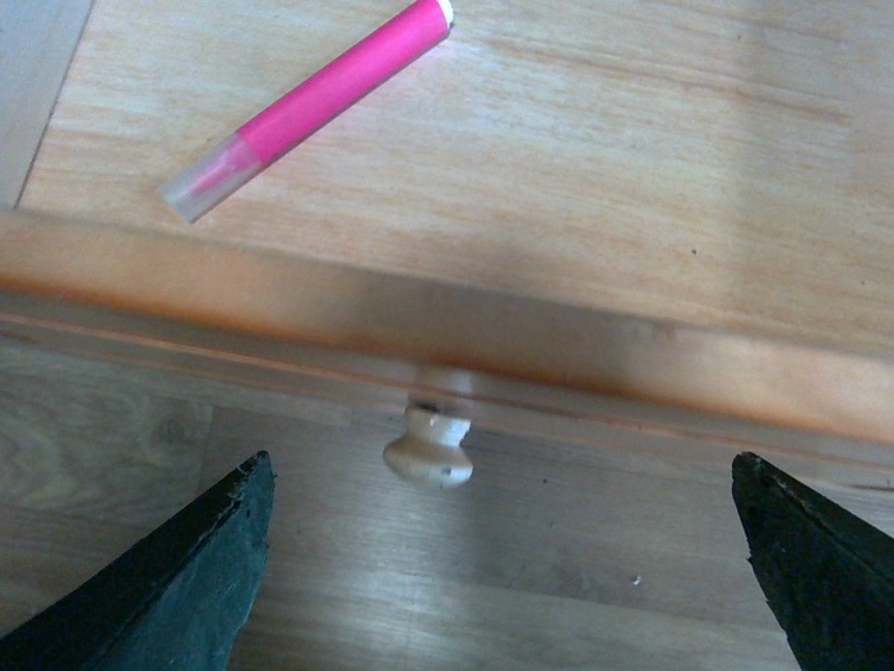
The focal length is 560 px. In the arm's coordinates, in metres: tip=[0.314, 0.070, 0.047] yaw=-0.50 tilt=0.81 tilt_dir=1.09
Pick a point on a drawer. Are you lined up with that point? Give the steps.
Drawer: pixel (559, 343)
Spot straight below the gripper: (478, 480)
Offset right in the picture ≈ 0.009 m
Offset up in the picture ≈ 0.019 m
Picture right, in the arm's axes = (cos(yaw), sin(yaw)) = (cos(-0.50), sin(-0.50)) = (0.878, -0.479)
Picture up, in the arm's axes = (-sin(yaw), cos(yaw)) = (0.479, 0.878)
Move = offset right · picture right + offset up · picture up = 0.009 · (0.878, -0.479) + 0.019 · (0.479, 0.878) = (0.017, 0.012) m
New position = tip + move = (0.314, 0.070) + (0.017, 0.012) = (0.331, 0.082) m
Length of the move = √(0.017² + 0.012²) = 0.021 m
Lined up (within 0.02 m)? 0.021 ≥ 0.02, so no
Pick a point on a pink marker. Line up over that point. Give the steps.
Pink marker: pixel (309, 111)
Spot straight below the gripper: (478, 480)
Offset right in the picture ≈ -0.062 m
Offset up in the picture ≈ 0.132 m
Picture right, in the arm's axes = (cos(yaw), sin(yaw)) = (cos(-0.50), sin(-0.50)) = (0.878, -0.479)
Picture up, in the arm's axes = (-sin(yaw), cos(yaw)) = (0.479, 0.878)
Move = offset right · picture right + offset up · picture up = -0.062 · (0.878, -0.479) + 0.132 · (0.479, 0.878) = (0.009, 0.146) m
New position = tip + move = (0.314, 0.070) + (0.009, 0.146) = (0.323, 0.216) m
Length of the move = √(0.009² + 0.146²) = 0.146 m
Lined up to begin with (within 0.02 m)? 0.146 ≥ 0.02, so no
